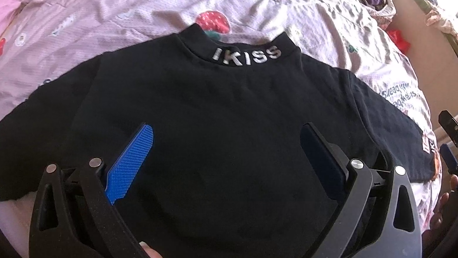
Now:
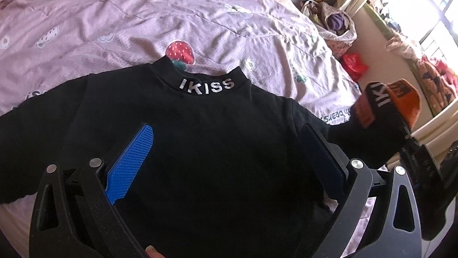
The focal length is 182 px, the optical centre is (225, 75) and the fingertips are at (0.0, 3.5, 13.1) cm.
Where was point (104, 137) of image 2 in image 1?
[119, 123]
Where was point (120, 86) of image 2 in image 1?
[139, 61]
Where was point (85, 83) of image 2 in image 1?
[98, 64]
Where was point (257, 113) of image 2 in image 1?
[311, 86]
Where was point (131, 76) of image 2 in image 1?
[154, 50]
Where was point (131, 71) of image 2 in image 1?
[153, 44]
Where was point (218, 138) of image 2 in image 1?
[266, 119]
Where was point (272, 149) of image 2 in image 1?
[332, 132]
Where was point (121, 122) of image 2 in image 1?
[139, 103]
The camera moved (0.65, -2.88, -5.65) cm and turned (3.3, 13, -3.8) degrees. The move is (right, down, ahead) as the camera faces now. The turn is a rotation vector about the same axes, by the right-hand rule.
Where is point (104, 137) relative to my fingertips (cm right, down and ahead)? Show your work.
In image 1: (119, 123)
Lens distortion: too large to triangulate
Estimated depth ≈ 17.5 cm
Right of the camera ≈ -14.6 cm
Down from the camera ≈ 7.5 cm
Offset = (right, down, depth) - fingertips = (-14.6, 7.5, 17.5) - (0.0, 3.5, 13.1) = (-14.6, 4.0, 4.4) cm
Would the fingertips close on that exact spot? no
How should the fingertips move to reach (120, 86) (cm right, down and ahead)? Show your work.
In image 1: (139, 61)
Lens distortion: too large to triangulate
Estimated depth ≈ 22.5 cm
Right of the camera ≈ -14.8 cm
Down from the camera ≈ 1.5 cm
Offset = (right, down, depth) - fingertips = (-14.8, 1.5, 22.5) - (0.0, 3.5, 13.1) = (-14.8, -2.0, 9.4) cm
Would the fingertips close on that exact spot? no
